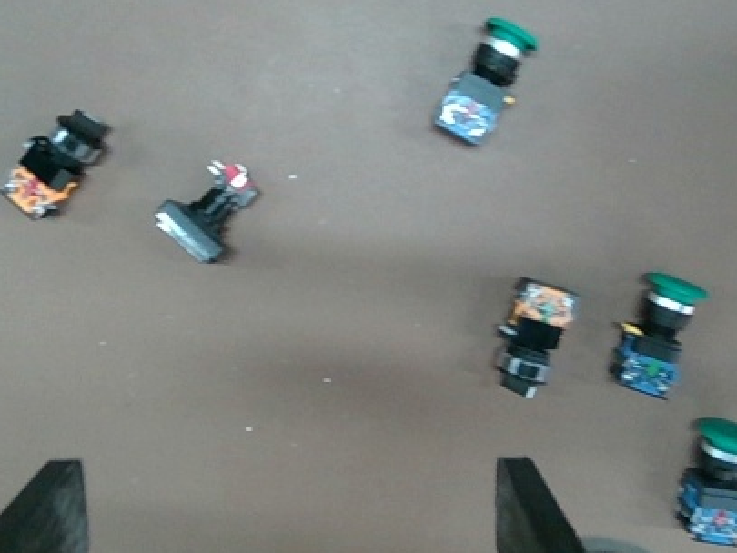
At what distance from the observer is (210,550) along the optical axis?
0.528m

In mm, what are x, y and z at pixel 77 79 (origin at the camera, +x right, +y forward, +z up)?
(-202, 471, 137)

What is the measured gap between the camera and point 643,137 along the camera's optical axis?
0.477 metres

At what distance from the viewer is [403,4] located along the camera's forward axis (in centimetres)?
46.3

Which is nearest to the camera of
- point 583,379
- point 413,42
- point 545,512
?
point 545,512

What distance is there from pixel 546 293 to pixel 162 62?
0.302 metres

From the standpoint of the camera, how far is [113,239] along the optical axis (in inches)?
19.25

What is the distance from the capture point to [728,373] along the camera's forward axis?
1.652ft

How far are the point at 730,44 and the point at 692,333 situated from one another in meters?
0.197

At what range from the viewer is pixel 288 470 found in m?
0.517

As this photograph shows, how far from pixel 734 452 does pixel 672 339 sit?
83mm

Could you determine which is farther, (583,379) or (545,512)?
(583,379)

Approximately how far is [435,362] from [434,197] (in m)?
0.116

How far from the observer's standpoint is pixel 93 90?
1.548 ft

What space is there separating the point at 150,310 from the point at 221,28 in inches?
8.00

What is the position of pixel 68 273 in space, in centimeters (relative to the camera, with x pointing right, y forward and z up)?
(-21.4, 49.3, 0.2)

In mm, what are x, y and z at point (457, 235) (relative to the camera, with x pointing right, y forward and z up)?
(61, 488, 29)

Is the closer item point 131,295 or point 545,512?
point 545,512

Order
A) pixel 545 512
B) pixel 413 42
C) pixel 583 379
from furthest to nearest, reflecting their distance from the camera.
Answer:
pixel 583 379 > pixel 413 42 > pixel 545 512

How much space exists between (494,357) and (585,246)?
9.9 centimetres

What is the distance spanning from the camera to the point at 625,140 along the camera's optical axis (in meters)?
0.478

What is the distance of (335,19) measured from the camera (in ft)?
1.523
